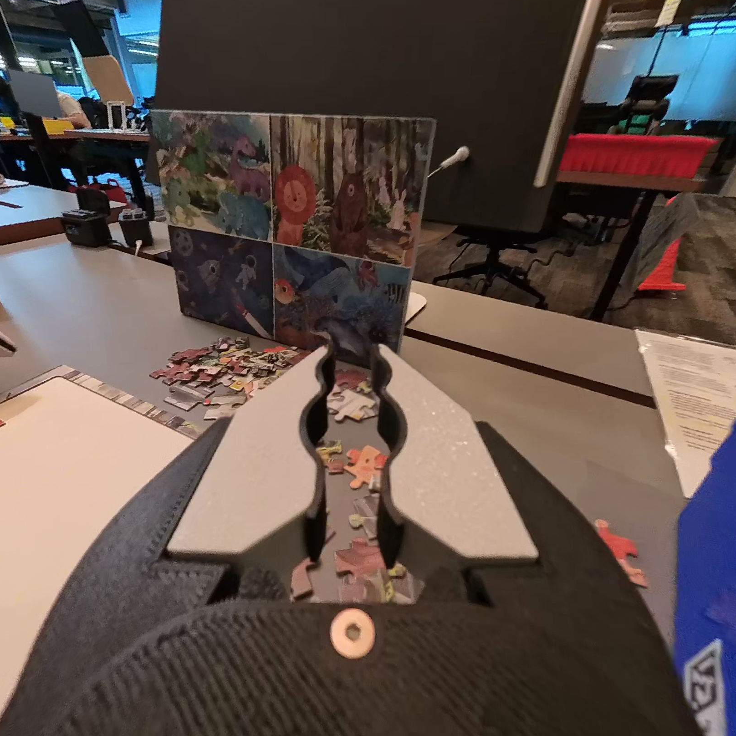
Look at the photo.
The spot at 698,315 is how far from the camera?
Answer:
around 222.6 centimetres
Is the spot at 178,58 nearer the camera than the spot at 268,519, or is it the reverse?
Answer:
the spot at 268,519
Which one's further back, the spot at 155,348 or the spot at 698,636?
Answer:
the spot at 155,348
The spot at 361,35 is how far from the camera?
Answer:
around 33.9 centimetres
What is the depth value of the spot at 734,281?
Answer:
around 273.1 centimetres
